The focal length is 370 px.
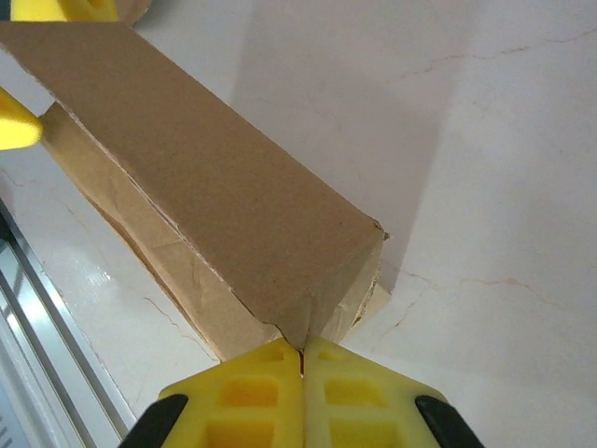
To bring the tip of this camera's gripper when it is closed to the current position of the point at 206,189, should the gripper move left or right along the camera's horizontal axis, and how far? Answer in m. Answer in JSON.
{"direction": "left", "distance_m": 0.025}

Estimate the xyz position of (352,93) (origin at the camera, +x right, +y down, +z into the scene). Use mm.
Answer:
(44, -103, 288)

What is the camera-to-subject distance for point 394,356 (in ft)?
0.779

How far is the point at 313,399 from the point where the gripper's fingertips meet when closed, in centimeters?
3.1

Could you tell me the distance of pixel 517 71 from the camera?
25.6 centimetres

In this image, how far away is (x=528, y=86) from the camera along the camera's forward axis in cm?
25.2

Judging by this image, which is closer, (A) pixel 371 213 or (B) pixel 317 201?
(B) pixel 317 201

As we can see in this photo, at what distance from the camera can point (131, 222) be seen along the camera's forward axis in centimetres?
13.9

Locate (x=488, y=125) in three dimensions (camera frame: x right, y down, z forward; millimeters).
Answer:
(133, -69, 253)

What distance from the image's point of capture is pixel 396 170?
265 mm

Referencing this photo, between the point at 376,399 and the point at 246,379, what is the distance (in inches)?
1.00

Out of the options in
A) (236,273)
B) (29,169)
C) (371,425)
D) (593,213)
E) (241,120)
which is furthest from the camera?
(29,169)

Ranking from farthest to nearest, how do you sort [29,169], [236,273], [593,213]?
[29,169]
[593,213]
[236,273]

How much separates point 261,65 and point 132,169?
0.826ft

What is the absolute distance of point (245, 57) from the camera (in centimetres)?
32.6

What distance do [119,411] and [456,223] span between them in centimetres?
29.0

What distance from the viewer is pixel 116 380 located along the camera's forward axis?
11.50 inches

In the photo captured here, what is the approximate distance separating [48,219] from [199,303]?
30.7 cm

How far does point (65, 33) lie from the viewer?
5.52 inches

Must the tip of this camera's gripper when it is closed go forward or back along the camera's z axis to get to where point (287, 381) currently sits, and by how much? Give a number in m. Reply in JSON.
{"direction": "back", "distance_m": 0.025}

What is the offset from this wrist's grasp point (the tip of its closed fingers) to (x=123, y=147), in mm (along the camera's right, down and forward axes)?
(-51, -56, 12)

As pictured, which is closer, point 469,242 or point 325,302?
point 325,302

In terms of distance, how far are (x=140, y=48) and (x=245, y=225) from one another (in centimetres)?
9.8

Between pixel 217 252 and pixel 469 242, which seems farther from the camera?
pixel 469 242

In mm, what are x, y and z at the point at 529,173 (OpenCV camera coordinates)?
(153, -33, 239)

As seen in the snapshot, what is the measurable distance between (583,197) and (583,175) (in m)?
0.014

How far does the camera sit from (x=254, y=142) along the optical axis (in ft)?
0.373
